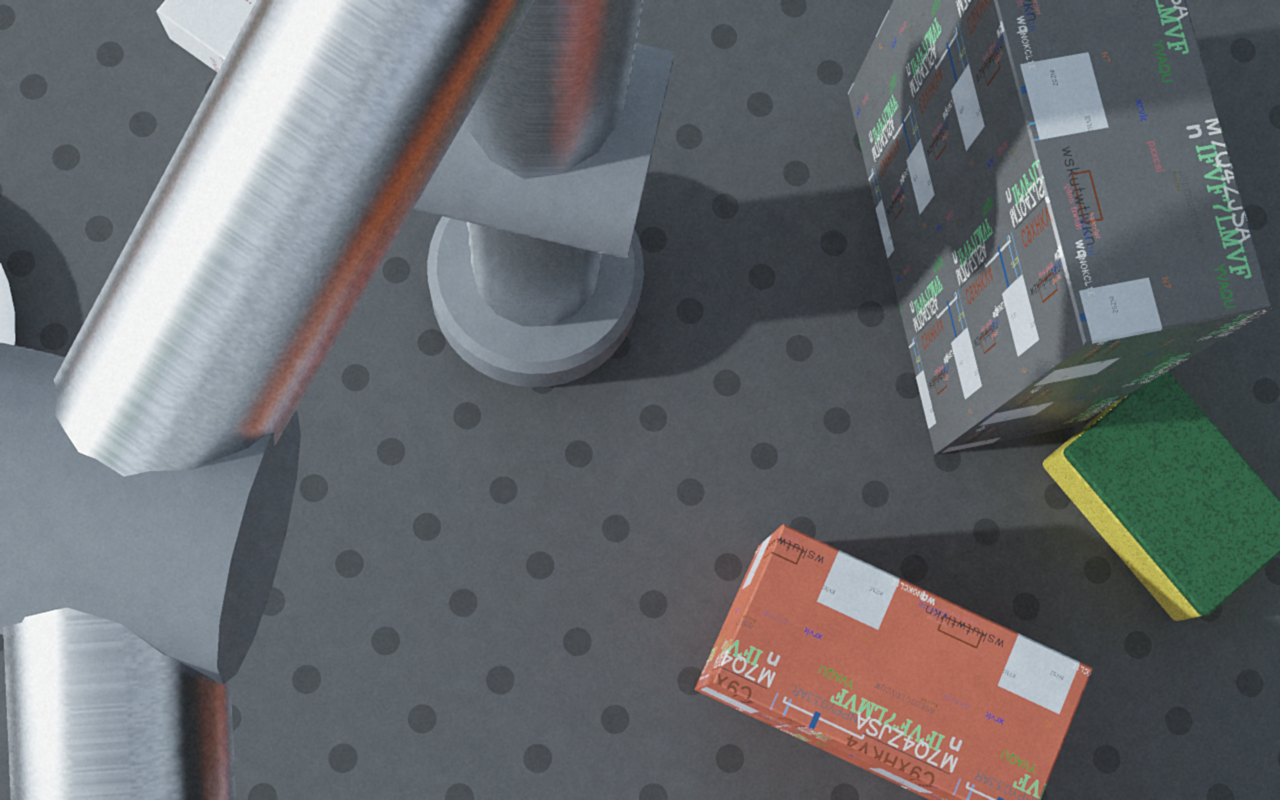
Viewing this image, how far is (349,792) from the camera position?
2.350ft

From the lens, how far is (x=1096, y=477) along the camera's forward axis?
724 millimetres

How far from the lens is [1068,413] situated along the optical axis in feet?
2.348

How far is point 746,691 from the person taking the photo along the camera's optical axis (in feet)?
2.167

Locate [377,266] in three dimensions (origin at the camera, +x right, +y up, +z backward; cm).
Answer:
(-5.9, 3.0, -40.1)

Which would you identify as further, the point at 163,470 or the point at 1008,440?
the point at 1008,440

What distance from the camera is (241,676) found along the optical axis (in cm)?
72.2

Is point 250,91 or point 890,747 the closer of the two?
point 250,91

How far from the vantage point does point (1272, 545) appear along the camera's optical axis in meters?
0.724

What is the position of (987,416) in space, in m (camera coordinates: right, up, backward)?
(0.131, -0.006, -0.674)

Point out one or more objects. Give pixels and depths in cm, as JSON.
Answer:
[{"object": "sponge", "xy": [1171, 497], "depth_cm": 72.5}]

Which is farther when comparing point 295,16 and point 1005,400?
point 1005,400

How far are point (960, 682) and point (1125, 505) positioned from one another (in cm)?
11.4

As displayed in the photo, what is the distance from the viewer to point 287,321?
39.0 cm

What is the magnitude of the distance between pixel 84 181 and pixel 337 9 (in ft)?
1.412

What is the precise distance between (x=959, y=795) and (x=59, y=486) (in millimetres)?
381

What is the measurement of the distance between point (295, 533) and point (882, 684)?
0.812 feet

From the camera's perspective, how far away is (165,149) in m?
0.763
